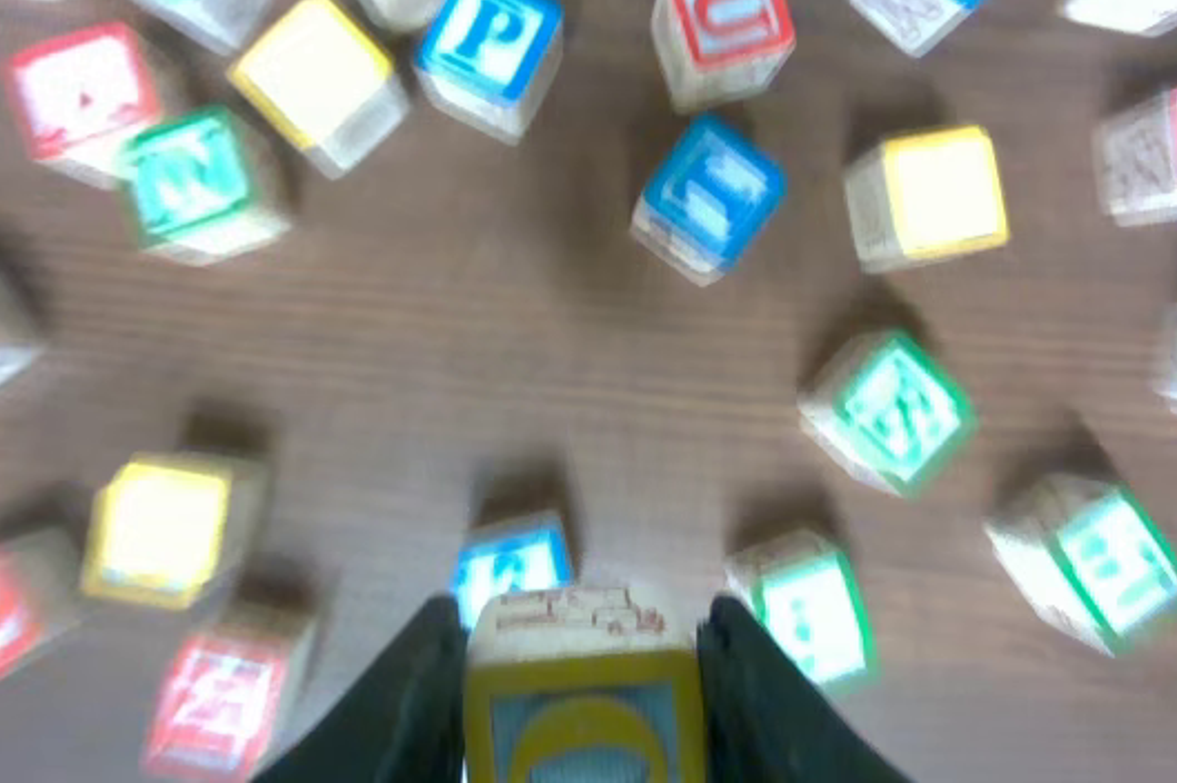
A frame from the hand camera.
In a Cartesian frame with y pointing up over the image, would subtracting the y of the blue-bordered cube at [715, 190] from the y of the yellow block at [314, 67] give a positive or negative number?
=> Positive.
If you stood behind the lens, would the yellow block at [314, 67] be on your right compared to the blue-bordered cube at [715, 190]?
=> No.
